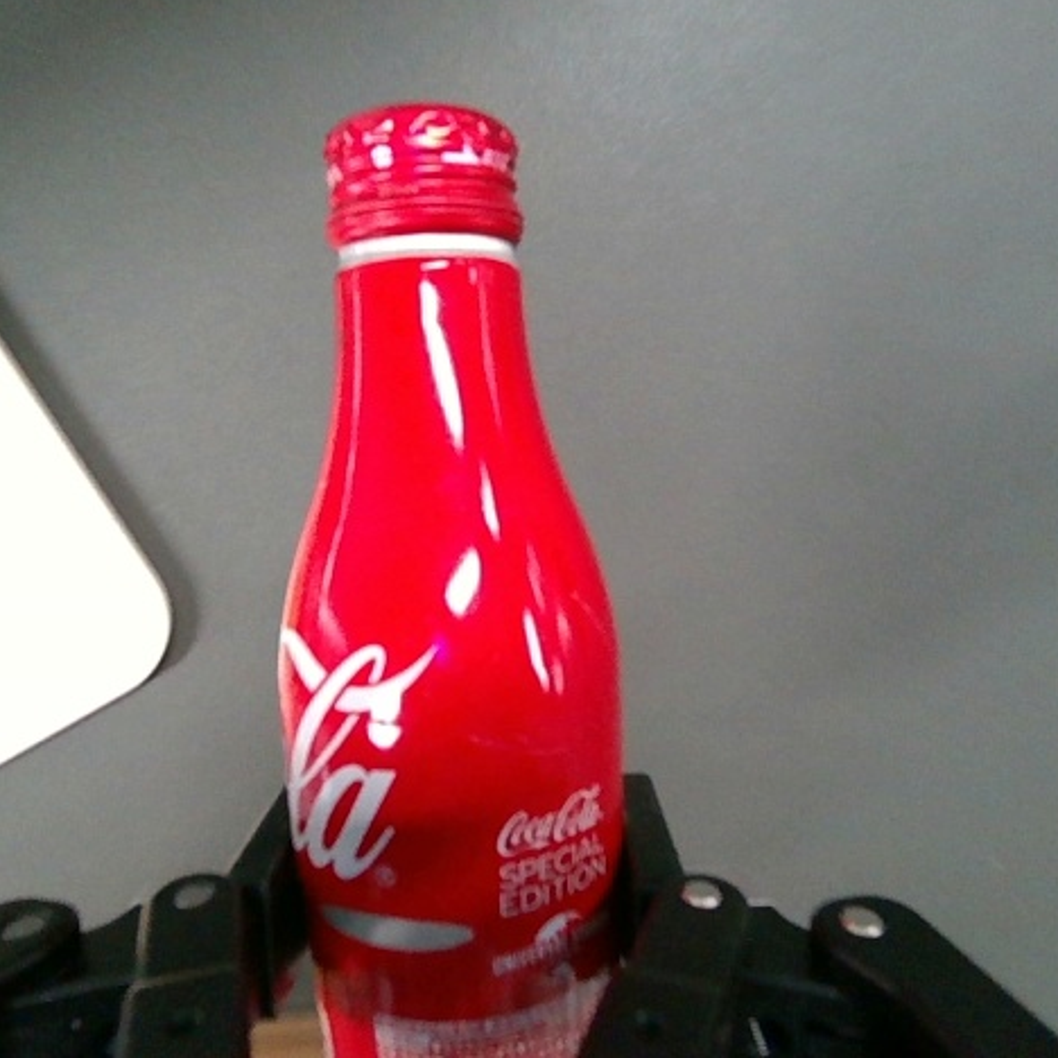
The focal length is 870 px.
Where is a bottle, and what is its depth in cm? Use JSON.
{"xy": [441, 606], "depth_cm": 10.9}
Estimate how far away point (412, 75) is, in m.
0.339
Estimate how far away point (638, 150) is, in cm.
34.4
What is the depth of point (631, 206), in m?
0.348
